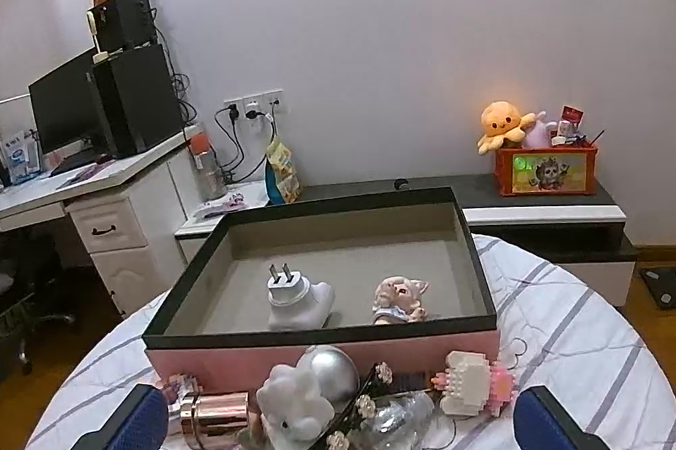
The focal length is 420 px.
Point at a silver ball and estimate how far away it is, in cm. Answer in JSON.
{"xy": [336, 374], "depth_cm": 26.0}
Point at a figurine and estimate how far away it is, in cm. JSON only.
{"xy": [396, 304], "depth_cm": 33.1}
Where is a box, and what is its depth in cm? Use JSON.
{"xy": [560, 168], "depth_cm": 113.9}
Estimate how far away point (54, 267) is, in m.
1.702
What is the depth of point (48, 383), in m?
1.455
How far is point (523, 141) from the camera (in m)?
1.147
